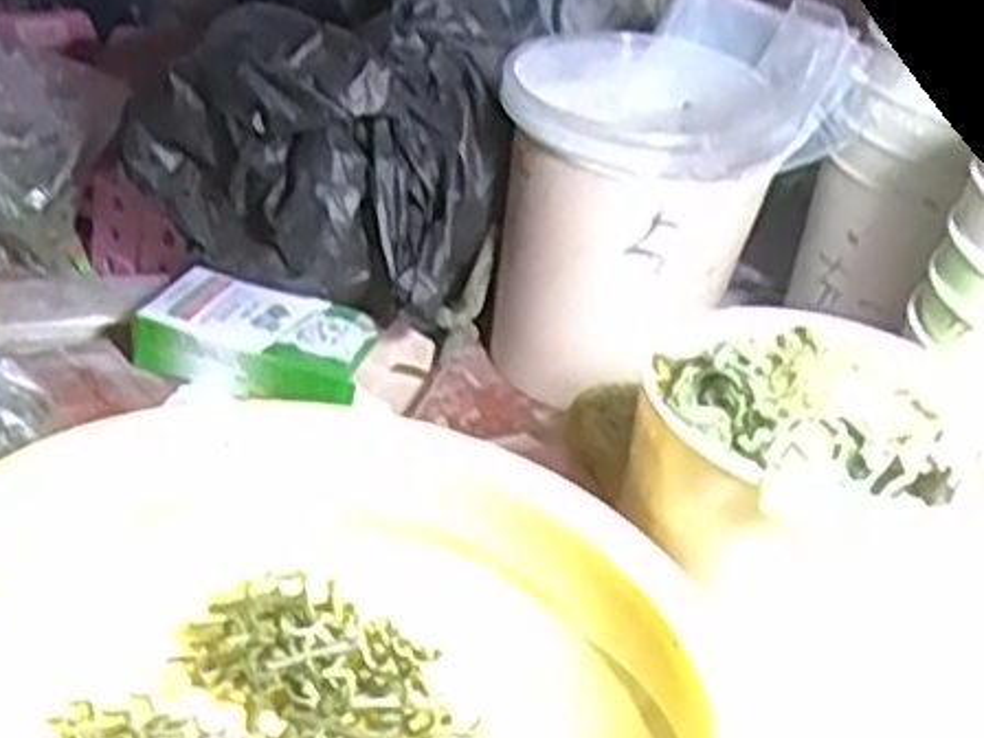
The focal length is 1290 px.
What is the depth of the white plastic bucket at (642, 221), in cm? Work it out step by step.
Edge pixels: (563, 37), (563, 410)
True size ≈ 16.8 cm
Apparent size = 410 − 37 = 373 px
Distance = focal length × true size ÷ apparent size = 1290 × 16.8 ÷ 373 = 58.1 cm
